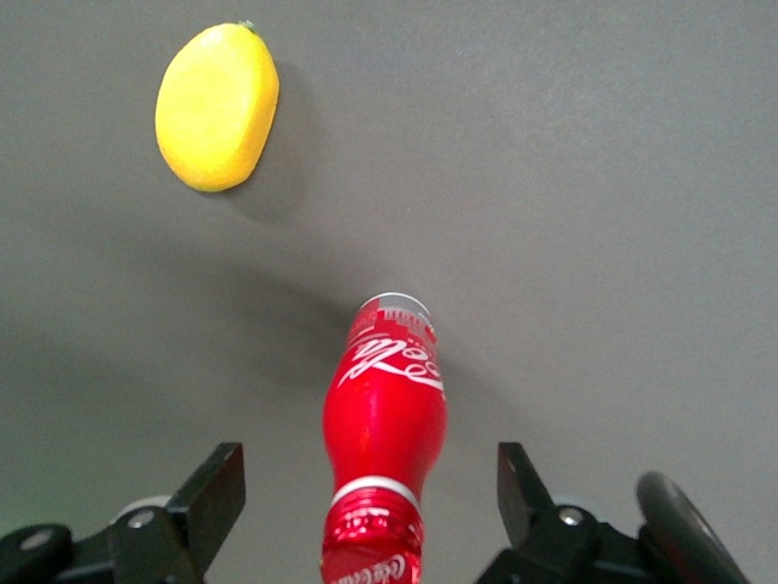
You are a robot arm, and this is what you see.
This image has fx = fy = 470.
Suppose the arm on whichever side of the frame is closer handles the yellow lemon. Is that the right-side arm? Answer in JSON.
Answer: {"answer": "no"}
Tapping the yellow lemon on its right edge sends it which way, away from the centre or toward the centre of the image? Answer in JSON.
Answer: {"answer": "away from the centre"}
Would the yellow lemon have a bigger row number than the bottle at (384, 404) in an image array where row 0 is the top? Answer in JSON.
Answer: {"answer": "no"}
